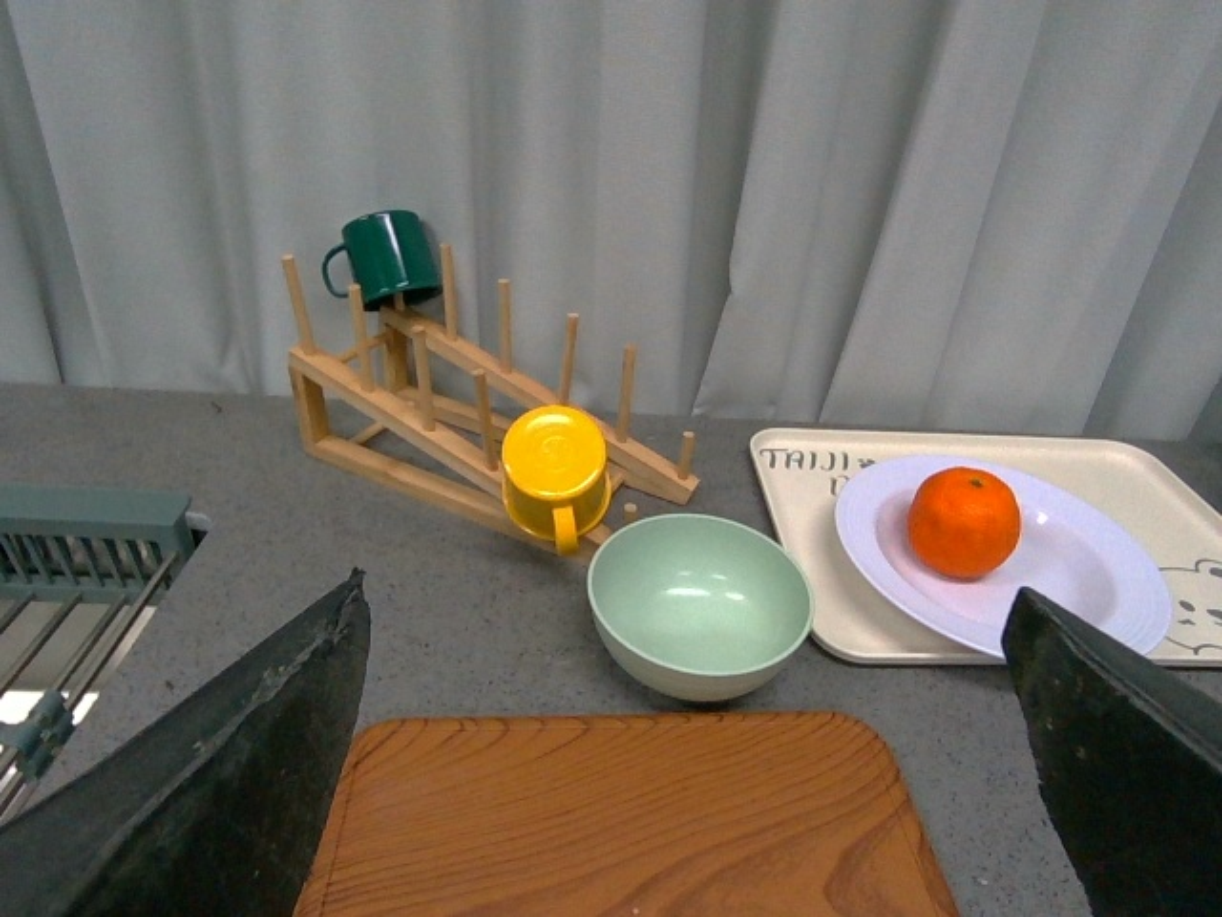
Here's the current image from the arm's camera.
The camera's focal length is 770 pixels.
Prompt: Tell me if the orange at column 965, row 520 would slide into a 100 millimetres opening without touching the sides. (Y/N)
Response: Y

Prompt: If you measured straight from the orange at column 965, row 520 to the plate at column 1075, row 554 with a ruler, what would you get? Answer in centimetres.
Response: 14

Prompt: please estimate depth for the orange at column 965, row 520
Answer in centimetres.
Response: 52

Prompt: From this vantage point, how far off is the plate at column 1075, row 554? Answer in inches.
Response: 23

